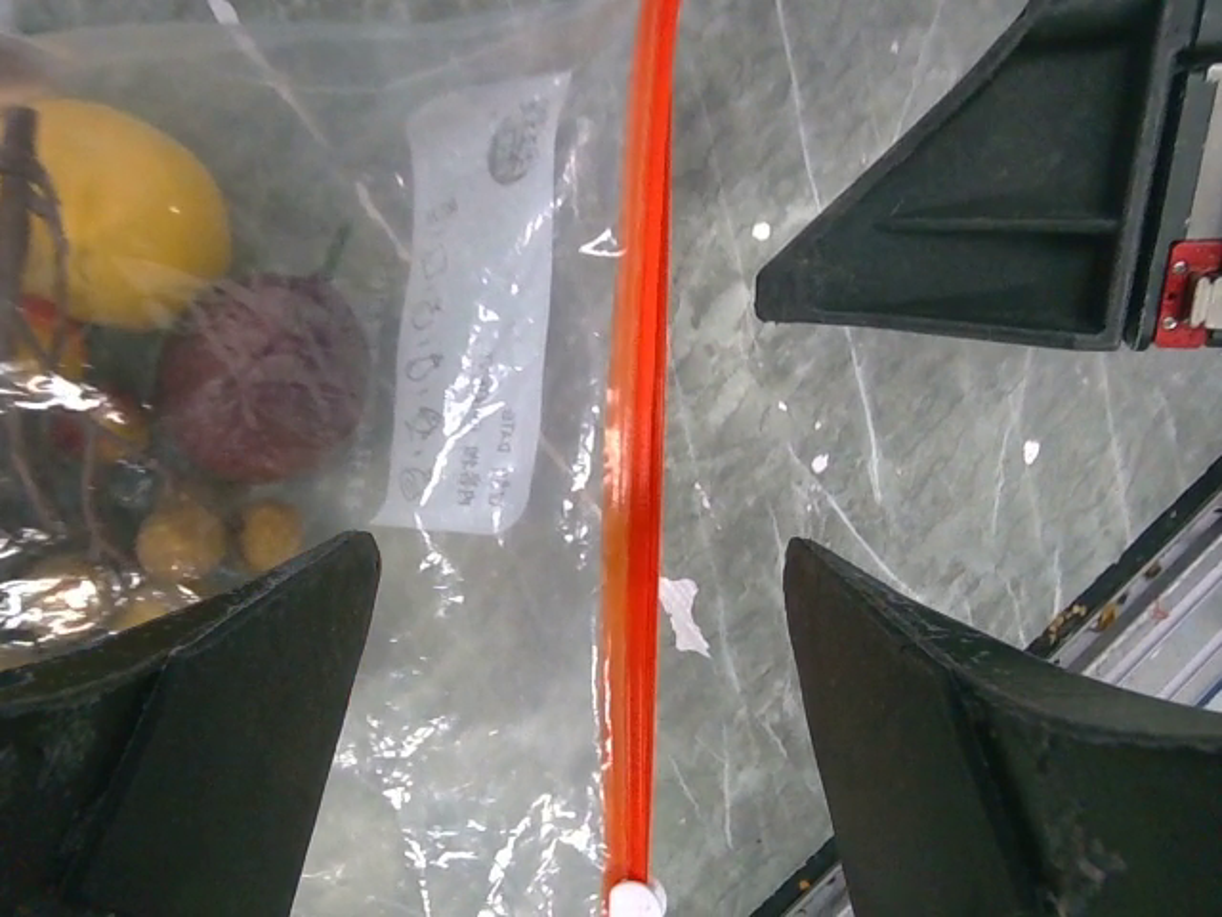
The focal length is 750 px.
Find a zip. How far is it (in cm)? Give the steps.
Pixel: (631, 478)
Edge pixels: (603, 457), (662, 459)
Span in the image = sqrt((662 - 603)^2 + (459 - 457)^2) = 59 px
Actual span ≈ 1.6 cm
Distance from the camera = focal length * actual span / span in the image = 750 * 1.6 / 59 = 20.3 cm
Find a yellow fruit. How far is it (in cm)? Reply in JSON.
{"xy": [115, 211], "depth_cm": 18.5}
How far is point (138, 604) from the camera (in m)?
0.194
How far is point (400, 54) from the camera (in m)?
0.251
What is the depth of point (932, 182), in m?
0.162
